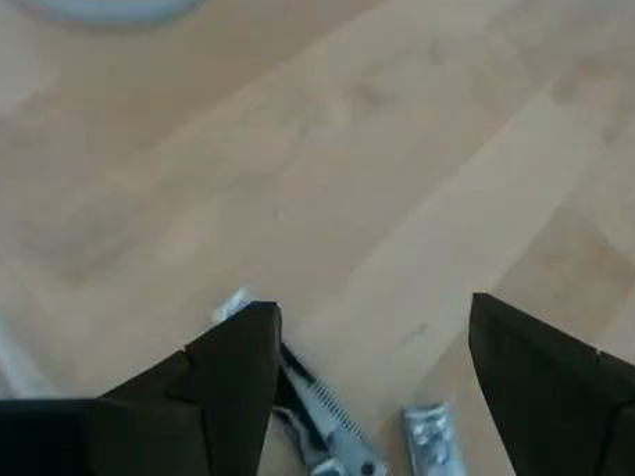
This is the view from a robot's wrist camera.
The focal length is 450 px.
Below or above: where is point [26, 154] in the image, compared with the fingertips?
above
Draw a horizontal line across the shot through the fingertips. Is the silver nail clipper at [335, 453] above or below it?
below
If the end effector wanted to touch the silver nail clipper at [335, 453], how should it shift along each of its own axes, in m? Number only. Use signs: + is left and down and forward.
(0.009, 0.072, 0.025)
